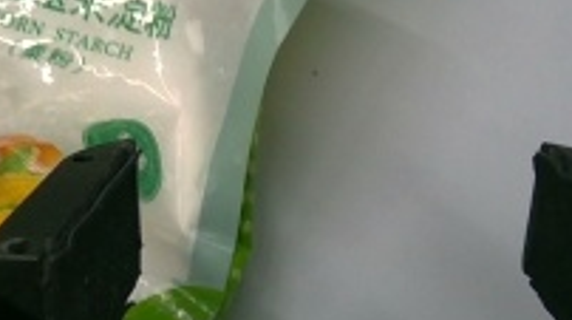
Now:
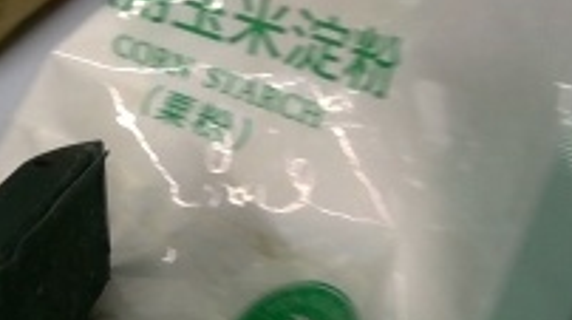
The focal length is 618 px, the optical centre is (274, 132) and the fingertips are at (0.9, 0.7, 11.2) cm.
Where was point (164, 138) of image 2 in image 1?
[26, 67]
